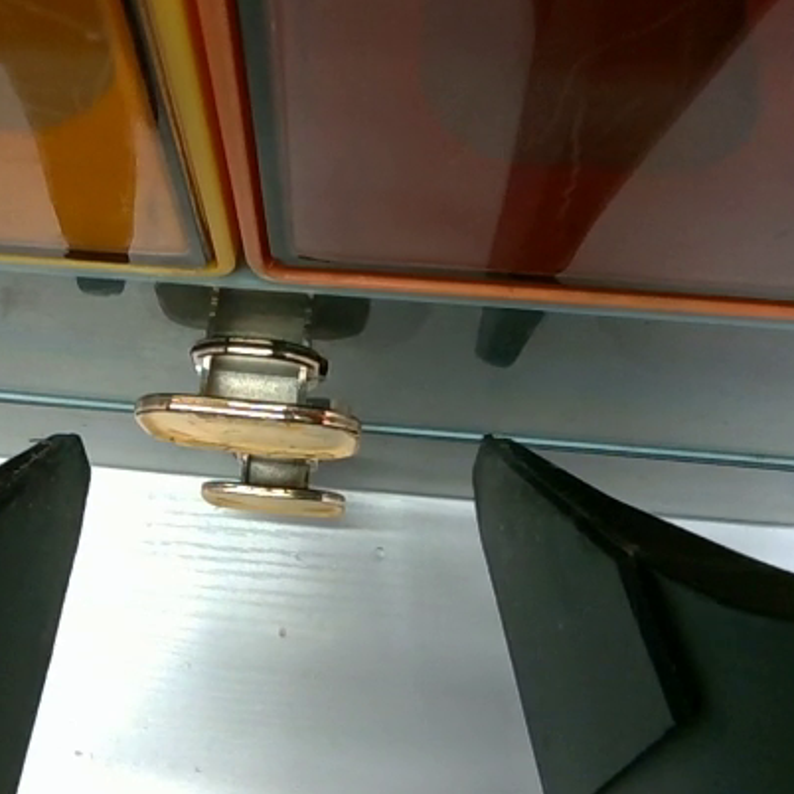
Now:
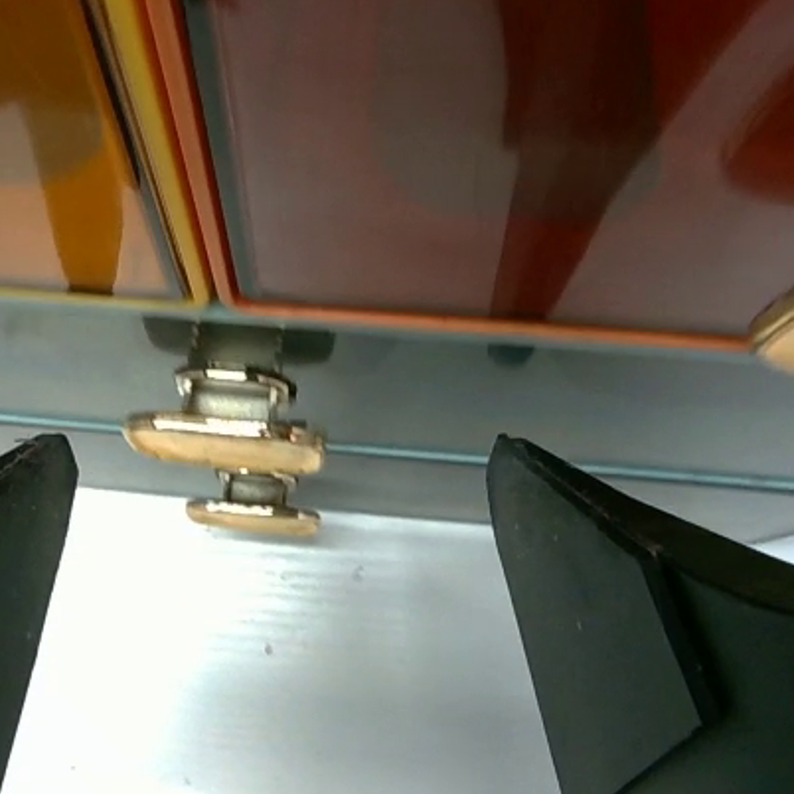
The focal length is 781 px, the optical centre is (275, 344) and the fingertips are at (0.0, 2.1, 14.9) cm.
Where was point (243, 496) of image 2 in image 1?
[263, 477]
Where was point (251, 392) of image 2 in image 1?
[278, 369]
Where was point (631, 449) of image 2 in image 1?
[686, 428]
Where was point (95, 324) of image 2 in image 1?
[103, 293]
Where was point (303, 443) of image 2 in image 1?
[336, 427]
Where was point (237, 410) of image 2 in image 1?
[261, 390]
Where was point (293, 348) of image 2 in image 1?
[323, 318]
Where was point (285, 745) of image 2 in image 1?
[299, 732]
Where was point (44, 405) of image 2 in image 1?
[48, 383]
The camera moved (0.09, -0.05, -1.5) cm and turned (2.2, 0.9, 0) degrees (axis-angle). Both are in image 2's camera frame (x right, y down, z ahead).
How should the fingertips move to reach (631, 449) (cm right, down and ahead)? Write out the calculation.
Same point in image 1: (686, 428)
Lens distortion: small
With the camera's turn undone = (686, 428) rotated by (-2.2, -0.9, 0) degrees = (672, 458)
Parallax in x = 672 - 631 = 41 px
Pixels from centre = 672 - 275 = 397 px
Depth = (focal length · move right - pixels from centre · move ahead) / parallax = (781 · 0.09 - 397 · (-1.5)) / 41 = (70.29 - (-595.5)) / 41 = 665.79 / 41 = 16.2 cm
Right of the camera = (x - centre x) · depth / focal length = (631 - 275) · 16.2 / 781 = 7.4 cm
Down from the camera = (y - centre y) · depth / focal length = (449 - 344) · 16.2 / 781 = 2.2 cm
From the fingertips = (right, down, depth) - fingertips = (7.4, 2.2, 16.2) - (0.0, 2.1, 14.9) = (7.4, 0.1, 1.3) cm
If I closed now, would that point be between the fingertips? no
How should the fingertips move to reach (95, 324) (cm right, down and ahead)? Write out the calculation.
Same point in image 1: (103, 293)
Lens distortion: small
With the camera's turn undone = (103, 293) rotated by (-2.2, -0.9, 0) degrees = (90, 323)
Parallax in x = 90 - 95 = -5 px, too small to triangulate
Estimated depth ≈ 13.2 cm
Right of the camera = (x - centre x) · depth / focal length = (95 - 275) · 13.2 / 781 = -3.0 cm
Down from the camera = (y - centre y) · depth / focal length = (324 - 344) · 13.2 / 781 = -0.3 cm
From the fingertips = (right, down, depth) - fingertips = (-3.0, -0.3, 13.2) - (0.0, 2.1, 14.9) = (-3.0, -2.4, -1.7) cm
If I closed now, would that point be between the fingertips? no
